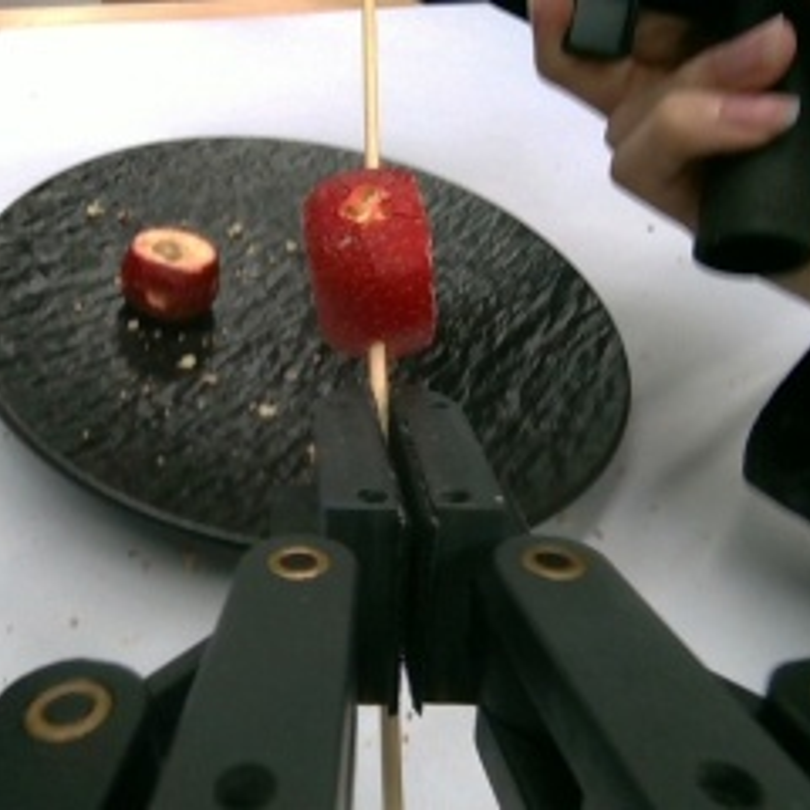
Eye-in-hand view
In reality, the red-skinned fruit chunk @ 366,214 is 18 mm wide.
